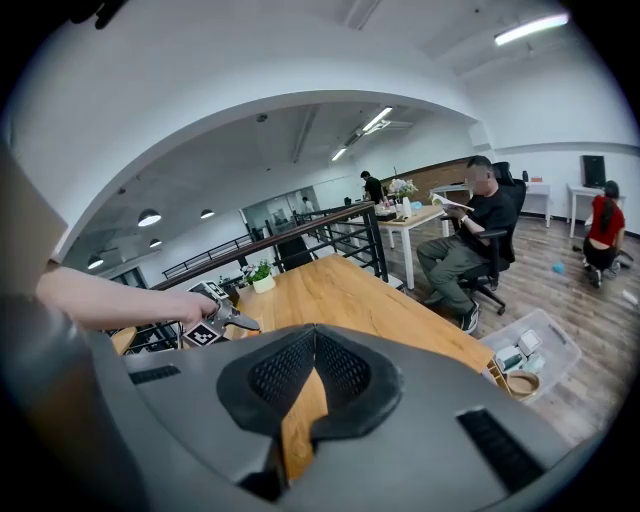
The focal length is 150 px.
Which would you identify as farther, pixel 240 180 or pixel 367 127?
pixel 240 180

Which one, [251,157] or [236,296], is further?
[251,157]

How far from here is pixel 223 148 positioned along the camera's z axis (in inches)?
132.17

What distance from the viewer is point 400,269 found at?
6.712 feet

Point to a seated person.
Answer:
[470, 241]

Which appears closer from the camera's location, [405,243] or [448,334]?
[448,334]

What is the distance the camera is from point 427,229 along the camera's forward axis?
295.6 cm

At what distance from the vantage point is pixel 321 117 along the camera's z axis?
327.2cm

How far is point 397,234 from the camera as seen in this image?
3.29m

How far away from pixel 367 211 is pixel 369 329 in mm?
1209

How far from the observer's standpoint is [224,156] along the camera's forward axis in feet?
12.39

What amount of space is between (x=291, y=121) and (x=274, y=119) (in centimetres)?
51.5

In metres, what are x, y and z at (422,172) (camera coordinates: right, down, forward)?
(3.260, -2.439, 3.769)

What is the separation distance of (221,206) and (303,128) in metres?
4.50

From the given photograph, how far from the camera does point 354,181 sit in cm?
641.9

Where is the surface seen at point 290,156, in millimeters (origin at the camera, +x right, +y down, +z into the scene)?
(-1069, -3920, 5567)

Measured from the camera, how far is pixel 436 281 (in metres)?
0.98

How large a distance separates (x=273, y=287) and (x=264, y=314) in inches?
9.78
